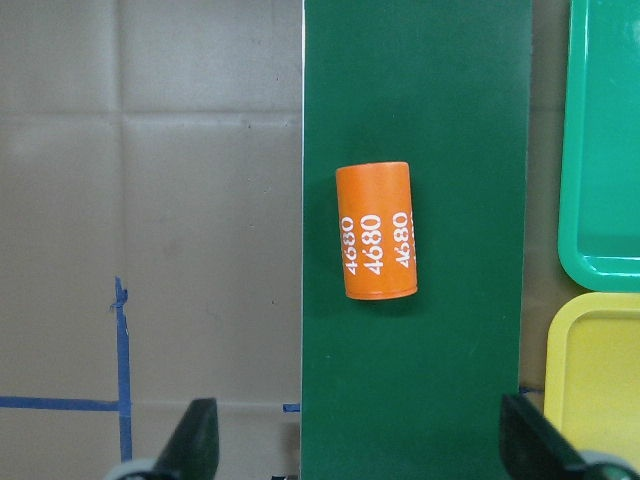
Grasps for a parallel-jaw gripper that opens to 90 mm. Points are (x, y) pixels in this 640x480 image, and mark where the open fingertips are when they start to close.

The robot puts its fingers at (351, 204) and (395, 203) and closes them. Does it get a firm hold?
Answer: No

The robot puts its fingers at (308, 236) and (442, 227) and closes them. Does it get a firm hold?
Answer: Yes

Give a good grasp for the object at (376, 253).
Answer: [[323, 234], [427, 225]]

